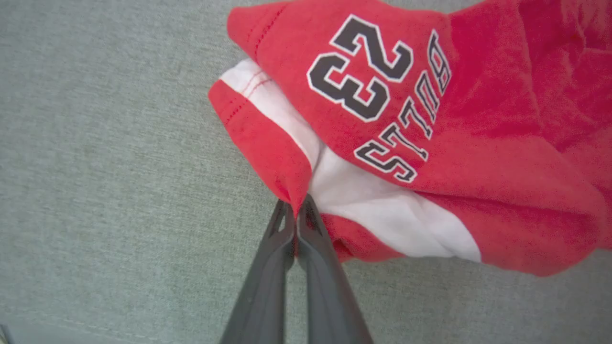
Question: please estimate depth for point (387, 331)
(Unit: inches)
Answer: Approximately 4.8 inches.

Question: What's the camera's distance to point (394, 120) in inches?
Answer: Approximately 3.9 inches.

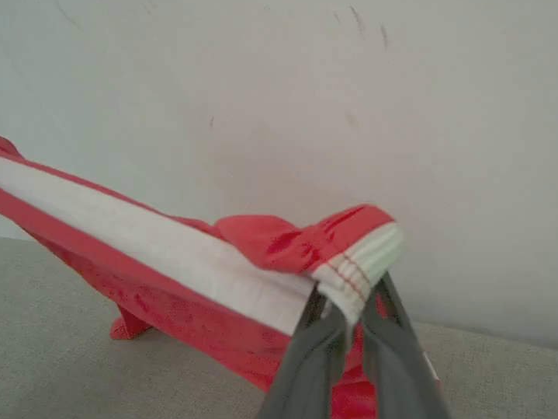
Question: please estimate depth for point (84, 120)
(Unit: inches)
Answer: Approximately 17.6 inches.

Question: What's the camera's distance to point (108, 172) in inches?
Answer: Approximately 19.5 inches.

